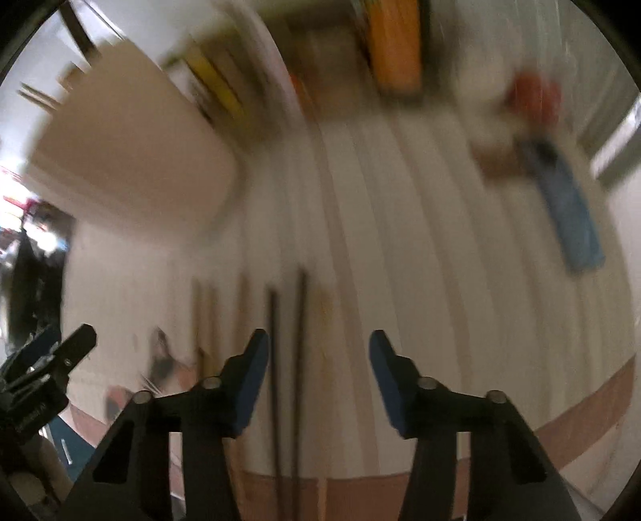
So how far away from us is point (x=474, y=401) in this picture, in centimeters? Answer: About 6.3 cm
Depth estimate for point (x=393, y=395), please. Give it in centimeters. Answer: About 7.4 cm
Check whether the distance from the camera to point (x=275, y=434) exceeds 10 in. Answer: No
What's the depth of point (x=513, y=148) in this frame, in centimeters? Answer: About 16.0 cm
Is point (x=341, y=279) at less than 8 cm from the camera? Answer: No
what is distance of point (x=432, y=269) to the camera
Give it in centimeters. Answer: About 15.9 cm
